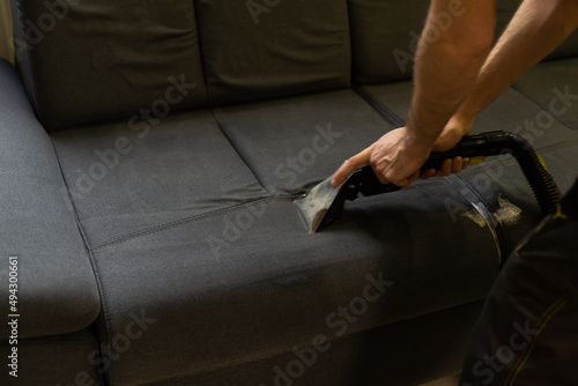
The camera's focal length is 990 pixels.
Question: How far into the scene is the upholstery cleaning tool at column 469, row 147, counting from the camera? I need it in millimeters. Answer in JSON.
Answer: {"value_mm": 1844}

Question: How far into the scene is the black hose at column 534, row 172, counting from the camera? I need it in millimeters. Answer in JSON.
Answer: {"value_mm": 1869}

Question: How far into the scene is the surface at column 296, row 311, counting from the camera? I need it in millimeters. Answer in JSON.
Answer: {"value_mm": 1706}

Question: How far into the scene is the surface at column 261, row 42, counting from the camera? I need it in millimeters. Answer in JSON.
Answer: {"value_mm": 2134}

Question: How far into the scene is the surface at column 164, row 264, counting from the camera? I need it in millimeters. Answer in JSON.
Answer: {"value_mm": 1686}

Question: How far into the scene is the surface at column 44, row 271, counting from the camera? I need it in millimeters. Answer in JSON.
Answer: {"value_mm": 1608}

